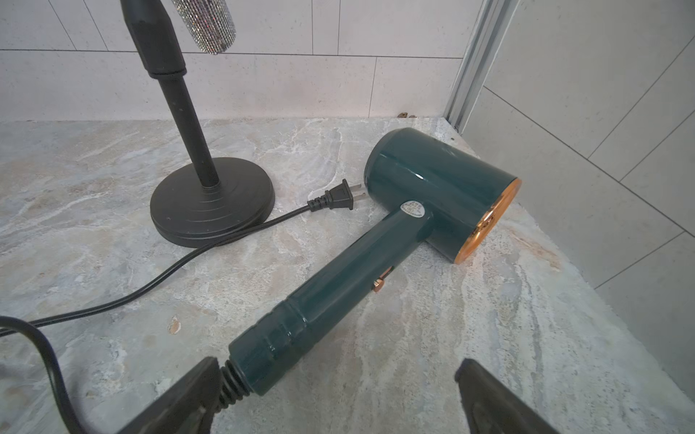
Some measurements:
- Give me the difference in range between the point at x=217, y=192 and the point at x=521, y=324, the first being farther. [centimetres] Answer in a sentence.
- The extra depth of the point at x=217, y=192 over the point at x=521, y=324 is 5.5 cm.
- What depth would a depth sensor at the camera report for the point at x=295, y=152, in centimetres? Answer in a sentence.
- The estimated depth of the point at x=295, y=152 from the camera is 32.2 cm.
- Say how far the point at x=101, y=84 is from the point at x=521, y=324. [centimetres] Answer in a sentence.
- The point at x=521, y=324 lies at a distance from the point at x=101, y=84 of about 56.6 cm.
- Please estimate how far the point at x=269, y=221 lies from the point at x=295, y=152. [centimetres] Answer in a sentence.
- distance from the point at x=269, y=221 to the point at x=295, y=152 is roughly 12.4 cm
